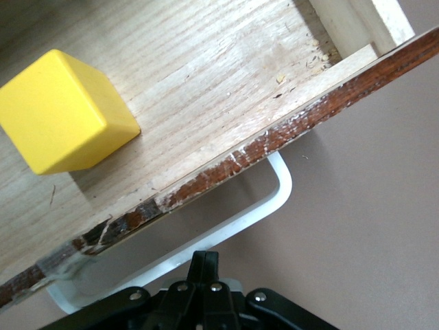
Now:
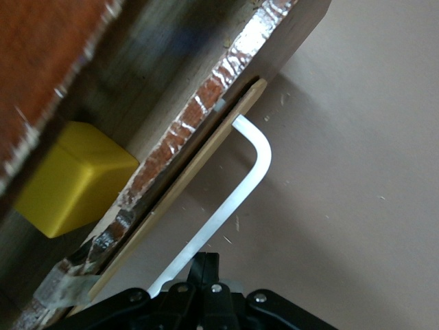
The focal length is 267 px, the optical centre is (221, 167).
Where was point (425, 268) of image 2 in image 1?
[322, 222]
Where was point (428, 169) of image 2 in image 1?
[347, 135]
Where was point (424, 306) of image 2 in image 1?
[312, 255]
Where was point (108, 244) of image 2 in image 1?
moved
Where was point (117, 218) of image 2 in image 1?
moved
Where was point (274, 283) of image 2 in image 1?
[188, 210]
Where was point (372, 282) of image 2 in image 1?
[275, 227]
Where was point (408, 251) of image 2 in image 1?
[312, 205]
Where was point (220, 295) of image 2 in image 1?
on the gripper
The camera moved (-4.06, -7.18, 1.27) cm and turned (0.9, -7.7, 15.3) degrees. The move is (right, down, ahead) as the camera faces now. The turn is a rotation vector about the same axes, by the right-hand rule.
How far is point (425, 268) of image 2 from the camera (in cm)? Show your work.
In image 1: (322, 222)
Lens distortion: small
With the camera's turn undone = (322, 222) rotated by (-0.9, 7.7, -15.3) degrees = (378, 195)
Shift in y = 195 - 268 = -73 px
Pixels from centre = 195 - 167 = 28 px
Depth = (focal length * move down - pixels from centre * move ahead) / shift = (267 * (-7.18) - 28 * 1.27) / (-73) = (-1917.06 - 35.56) / (-73) = -1952.62 / (-73) = 26.7 cm
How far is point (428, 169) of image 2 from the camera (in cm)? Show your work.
In image 1: (347, 135)
Lens distortion: small
With the camera's turn undone = (347, 135) rotated by (-0.9, 7.7, -15.3) degrees = (379, 98)
Shift in y = 98 - 169 = -71 px
Pixels from centre = 98 - 167 = -69 px
Depth = (focal length * move down - pixels from centre * move ahead) / shift = (267 * (-7.18) - (-69) * 1.27) / (-71) = (-1917.06 - (-87.63)) / (-71) = -1829.43 / (-71) = 25.8 cm
